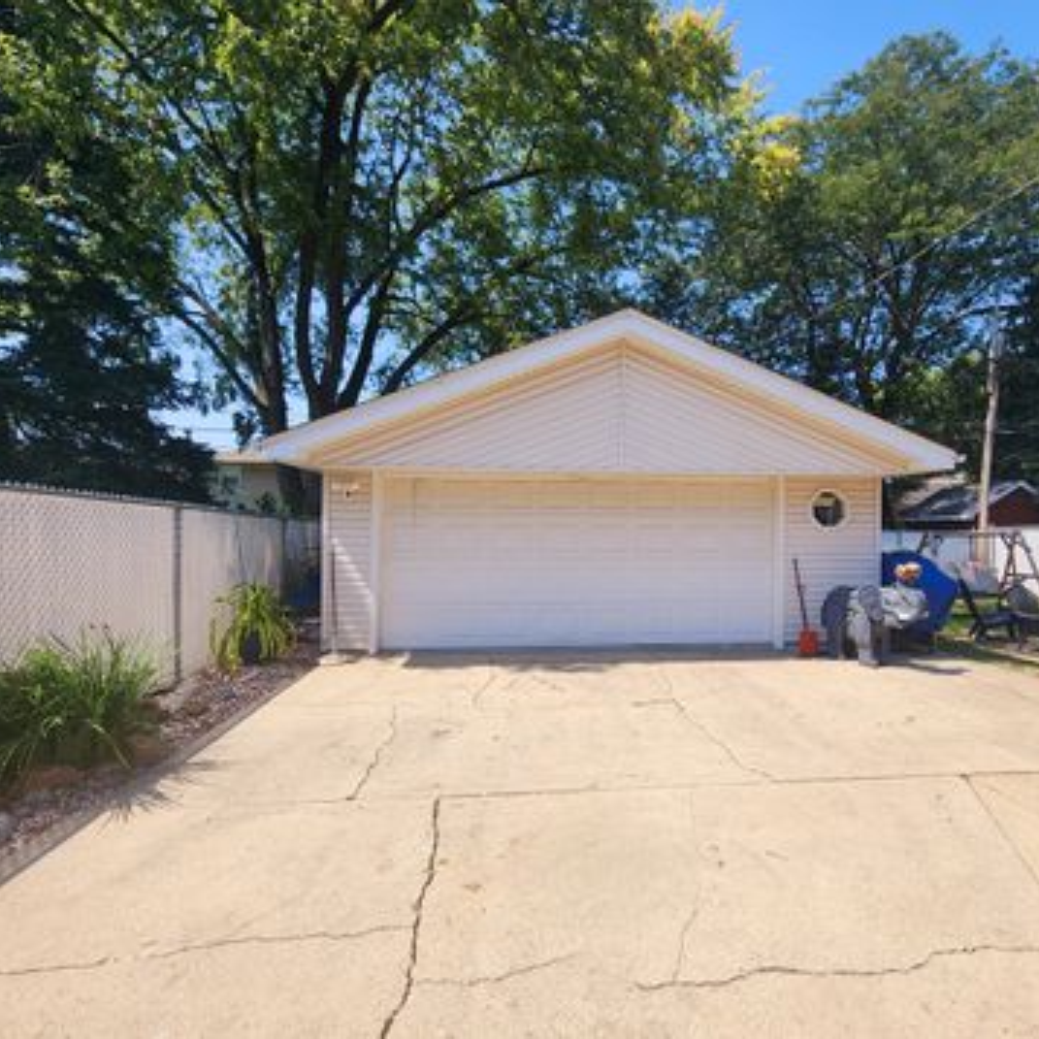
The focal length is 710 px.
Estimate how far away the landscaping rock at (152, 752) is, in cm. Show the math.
Edge pixels: (132, 750), (167, 750)
True size ≈ 24.3 cm
Size in pixels = 167 − 132 = 35 px
Depth = focal length × true size / size in pixels = 710 × 24.3 / 35 = 492.9 cm
